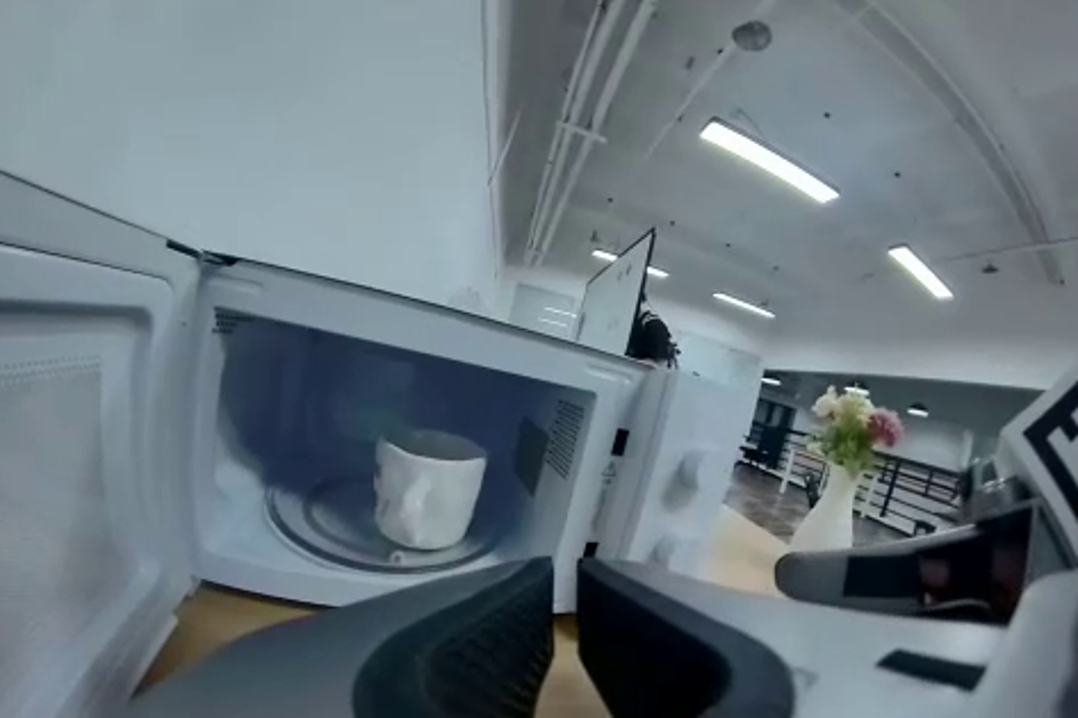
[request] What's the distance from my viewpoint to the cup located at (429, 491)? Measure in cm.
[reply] 26.2
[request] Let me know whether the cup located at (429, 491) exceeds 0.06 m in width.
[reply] Yes
